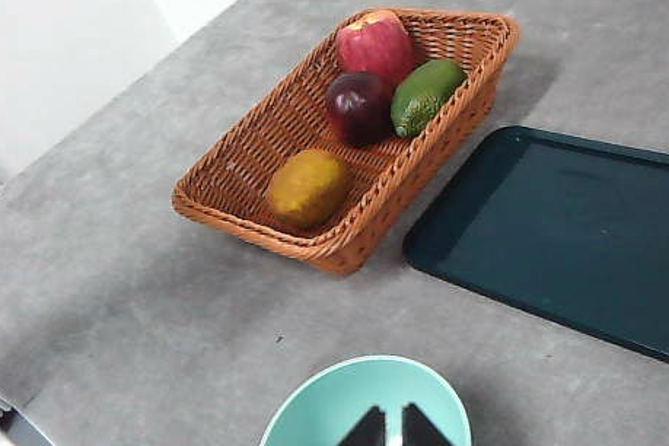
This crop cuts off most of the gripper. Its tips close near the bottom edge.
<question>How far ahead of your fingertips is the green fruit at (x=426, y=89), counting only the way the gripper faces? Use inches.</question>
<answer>The axial distance from the jaws to the green fruit at (x=426, y=89) is 17.6 in.</answer>
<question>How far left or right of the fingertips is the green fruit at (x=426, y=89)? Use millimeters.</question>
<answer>Laterally, the green fruit at (x=426, y=89) lies away from the gripper tips by 29 mm right.</answer>
